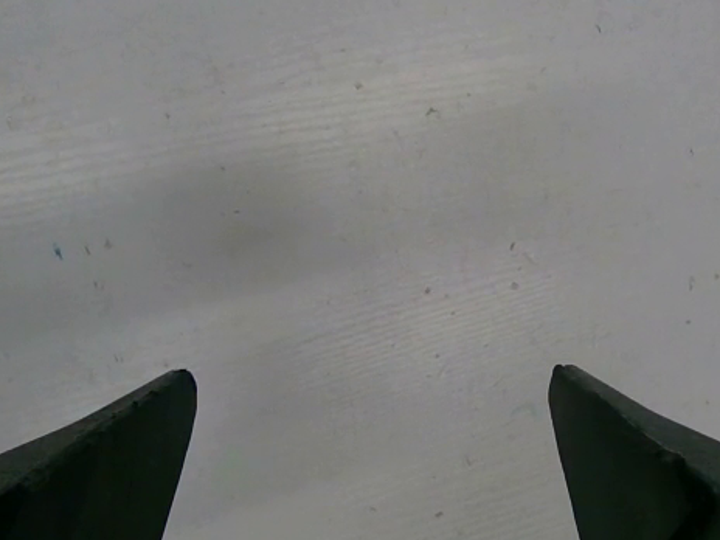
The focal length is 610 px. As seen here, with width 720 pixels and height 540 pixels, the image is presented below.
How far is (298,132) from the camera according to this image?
248 mm

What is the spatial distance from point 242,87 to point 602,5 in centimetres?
16.1

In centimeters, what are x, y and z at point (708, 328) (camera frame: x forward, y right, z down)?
(29.9, 18.1, 3.0)

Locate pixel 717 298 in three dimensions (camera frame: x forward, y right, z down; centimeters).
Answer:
(29.7, 18.4, 1.5)

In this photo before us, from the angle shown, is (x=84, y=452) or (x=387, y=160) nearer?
(x=84, y=452)

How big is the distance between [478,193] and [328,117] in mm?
73

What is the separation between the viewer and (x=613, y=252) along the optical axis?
28.1 cm

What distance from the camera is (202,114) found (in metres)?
0.240

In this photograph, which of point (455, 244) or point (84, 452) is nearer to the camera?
point (84, 452)

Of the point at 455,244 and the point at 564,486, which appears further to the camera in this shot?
the point at 564,486

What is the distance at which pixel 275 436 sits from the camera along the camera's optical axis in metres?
0.268

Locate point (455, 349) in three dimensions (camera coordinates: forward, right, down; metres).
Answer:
(0.276, 0.044, 0.037)

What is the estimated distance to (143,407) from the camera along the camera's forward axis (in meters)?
0.120

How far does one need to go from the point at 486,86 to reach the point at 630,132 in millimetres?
75

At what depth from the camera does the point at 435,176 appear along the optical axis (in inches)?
10.26

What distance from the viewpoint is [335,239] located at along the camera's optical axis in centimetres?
25.8

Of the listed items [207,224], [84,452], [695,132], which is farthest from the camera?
[695,132]

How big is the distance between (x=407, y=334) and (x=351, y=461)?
0.064 m

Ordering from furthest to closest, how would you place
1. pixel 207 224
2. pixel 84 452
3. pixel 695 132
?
pixel 695 132, pixel 207 224, pixel 84 452

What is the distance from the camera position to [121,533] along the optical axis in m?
0.110

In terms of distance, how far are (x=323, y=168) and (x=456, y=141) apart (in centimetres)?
5.9

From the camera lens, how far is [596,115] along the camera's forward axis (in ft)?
0.880
